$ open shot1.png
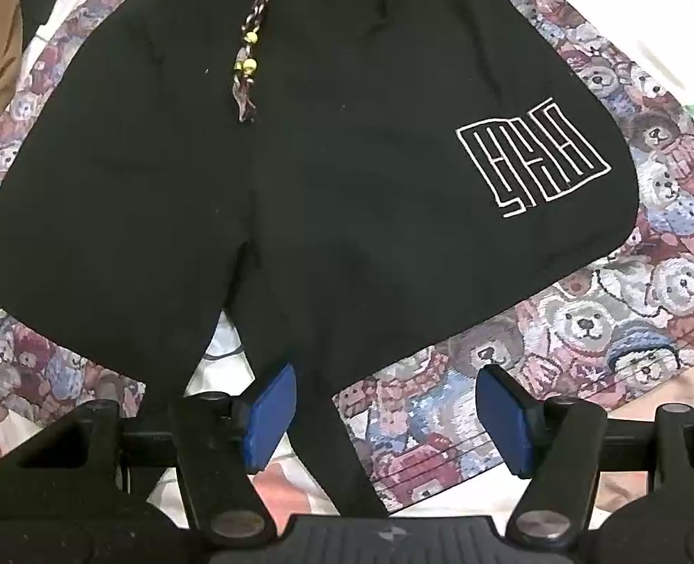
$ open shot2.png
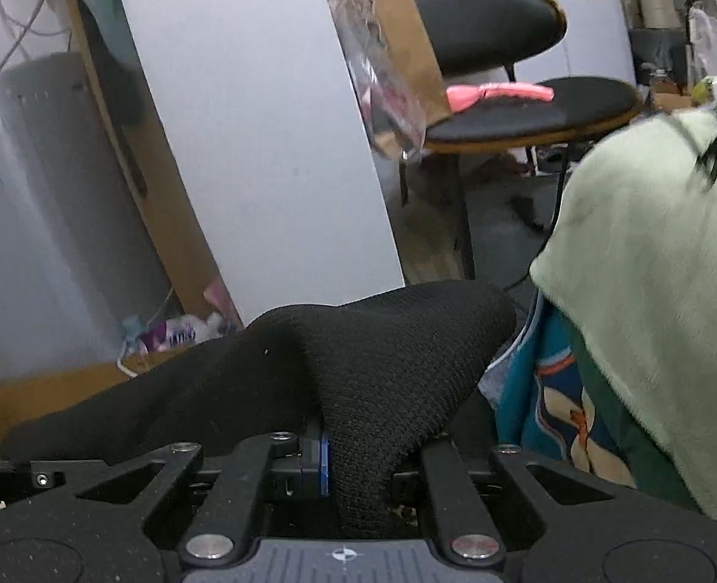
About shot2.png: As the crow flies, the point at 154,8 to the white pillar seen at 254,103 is 17.5 centimetres.
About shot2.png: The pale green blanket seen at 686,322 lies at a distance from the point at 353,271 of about 43.6 centimetres.
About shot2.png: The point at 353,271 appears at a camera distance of 58.2 centimetres.
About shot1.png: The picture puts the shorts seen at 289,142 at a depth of 35.9 centimetres.
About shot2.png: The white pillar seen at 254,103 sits 47.4 centimetres from the camera.
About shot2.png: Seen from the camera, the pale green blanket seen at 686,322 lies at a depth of 18.2 centimetres.
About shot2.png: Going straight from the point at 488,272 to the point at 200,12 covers 61.8 centimetres.
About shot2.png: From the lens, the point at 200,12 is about 41.8 centimetres away.
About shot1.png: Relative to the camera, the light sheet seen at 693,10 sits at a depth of 35.8 centimetres.
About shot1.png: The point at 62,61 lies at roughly 45.7 centimetres from the camera.
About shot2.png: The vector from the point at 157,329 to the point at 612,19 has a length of 282.3 centimetres.
